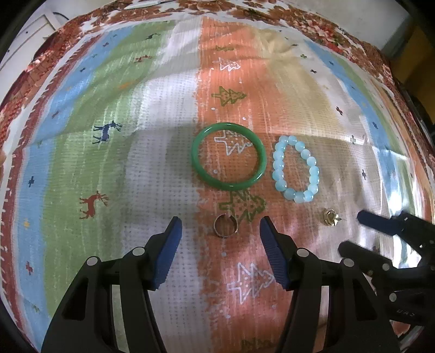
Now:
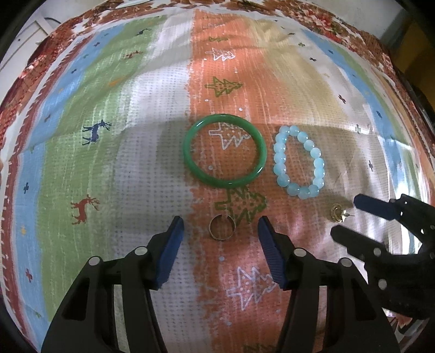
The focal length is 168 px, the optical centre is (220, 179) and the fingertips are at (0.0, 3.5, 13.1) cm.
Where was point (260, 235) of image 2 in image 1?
[262, 234]
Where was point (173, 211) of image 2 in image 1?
[179, 209]
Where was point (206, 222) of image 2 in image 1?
[210, 221]
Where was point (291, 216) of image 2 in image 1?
[287, 218]
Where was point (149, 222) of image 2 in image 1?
[157, 219]
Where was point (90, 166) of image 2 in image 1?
[101, 164]
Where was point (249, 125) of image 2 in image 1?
[251, 134]
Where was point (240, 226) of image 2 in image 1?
[241, 225]
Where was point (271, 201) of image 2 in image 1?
[270, 204]
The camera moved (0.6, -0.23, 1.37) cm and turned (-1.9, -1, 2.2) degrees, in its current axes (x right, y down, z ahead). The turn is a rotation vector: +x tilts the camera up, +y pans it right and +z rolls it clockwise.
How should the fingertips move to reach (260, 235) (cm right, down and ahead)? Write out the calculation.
In image 1: (262, 234)
Lens distortion: small
With the camera's turn undone = (262, 234) rotated by (1.9, 1, -2.2) degrees = (267, 226)
Shift in y = 226 - 235 = -9 px, too small to triangulate
Depth by eye: about 11.2 cm
Right of the camera: about 2.8 cm
Down from the camera: about 3.9 cm
From the fingertips = (right, down, depth) - fingertips = (2.8, 3.9, 11.2) - (0.0, 3.5, 13.1) = (2.8, 0.4, -1.9) cm
Between the fingers? maybe
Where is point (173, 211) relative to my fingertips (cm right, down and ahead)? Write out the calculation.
In image 1: (179, 209)
Lens distortion: too large to triangulate
Depth by eye: about 12.2 cm
Right of the camera: about -3.6 cm
Down from the camera: about 2.4 cm
From the fingertips = (right, down, depth) - fingertips = (-3.6, 2.4, 12.2) - (0.0, 3.5, 13.1) = (-3.6, -1.1, -0.9) cm
Between the fingers? maybe
